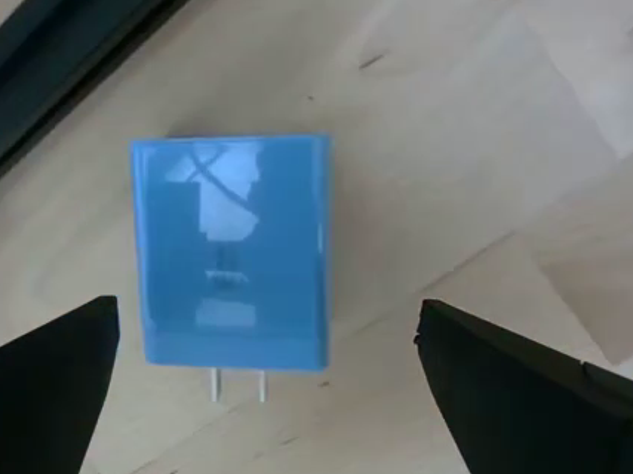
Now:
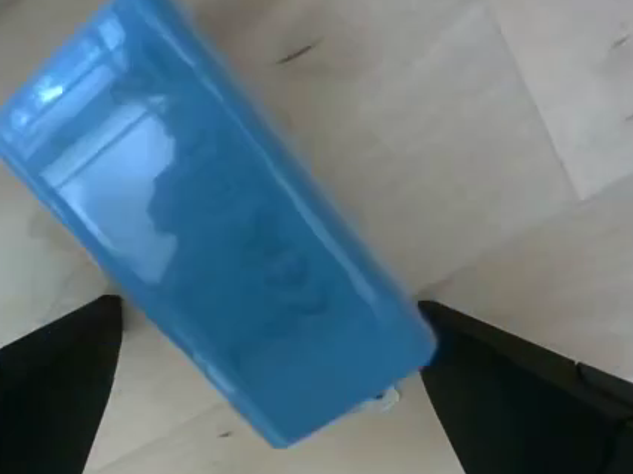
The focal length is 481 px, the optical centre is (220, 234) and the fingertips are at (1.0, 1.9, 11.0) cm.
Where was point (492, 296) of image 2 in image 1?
[547, 251]
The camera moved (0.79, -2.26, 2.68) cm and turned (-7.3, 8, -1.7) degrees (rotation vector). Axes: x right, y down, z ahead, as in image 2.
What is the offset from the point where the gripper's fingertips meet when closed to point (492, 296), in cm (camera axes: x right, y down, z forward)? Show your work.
In image 1: (547, 251)
Lens distortion: small
Corrected for the turn = (547, 251) rotated by (7.3, -8, 1.7) degrees = (458, 199)
Parallax in y = 199 - 296 = -97 px
Pixels from centre = 199 - 234 = -35 px
Depth = (focal length * move down - pixels from centre * move ahead) / parallax = (481 * (-2.26) - (-35) * 2.68) / (-97) = (-1087.06 - (-93.8)) / (-97) = -993.26 / (-97) = 10.2 cm
Right of the camera = (x - centre x) * depth / focal length = (492 - 220) * 10.2 / 481 = 5.8 cm
Down from the camera = (y - centre y) * depth / focal length = (296 - 234) * 10.2 / 481 = 1.3 cm
Offset = (right, down, depth) - fingertips = (5.8, 1.3, 10.2) - (1.0, 1.9, 11.0) = (4.8, -0.6, -0.8) cm
Would the fingertips close on that exact spot? maybe
